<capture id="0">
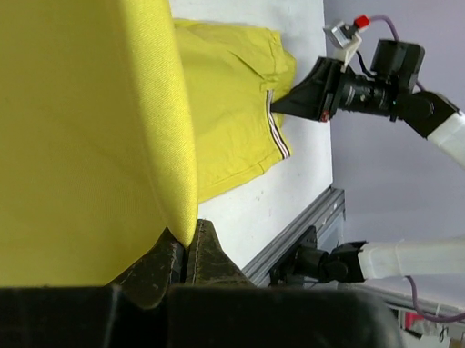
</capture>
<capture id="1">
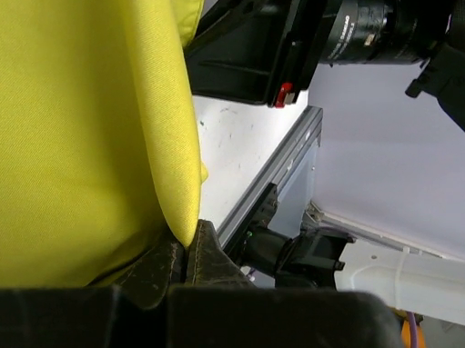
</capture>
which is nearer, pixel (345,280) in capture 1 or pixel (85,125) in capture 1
Pixel (85,125) in capture 1

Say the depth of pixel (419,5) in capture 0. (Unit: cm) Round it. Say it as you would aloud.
Seventy-four centimetres

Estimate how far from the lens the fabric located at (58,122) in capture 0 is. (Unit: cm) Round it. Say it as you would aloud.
Seventeen centimetres

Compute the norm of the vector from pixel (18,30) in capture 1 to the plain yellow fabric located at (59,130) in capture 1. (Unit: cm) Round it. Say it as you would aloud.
Five centimetres

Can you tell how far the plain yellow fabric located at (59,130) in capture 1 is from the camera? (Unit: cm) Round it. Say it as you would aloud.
Sixteen centimetres

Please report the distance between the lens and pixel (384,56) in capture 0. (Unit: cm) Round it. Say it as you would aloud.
Fifty-eight centimetres

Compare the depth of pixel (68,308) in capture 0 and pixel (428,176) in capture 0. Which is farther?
Pixel (428,176) in capture 0

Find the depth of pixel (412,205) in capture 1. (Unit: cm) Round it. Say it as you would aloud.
Seventy-two centimetres

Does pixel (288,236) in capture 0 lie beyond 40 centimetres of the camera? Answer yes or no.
Yes

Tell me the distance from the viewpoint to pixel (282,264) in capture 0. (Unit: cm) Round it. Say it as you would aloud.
Seventy-three centimetres

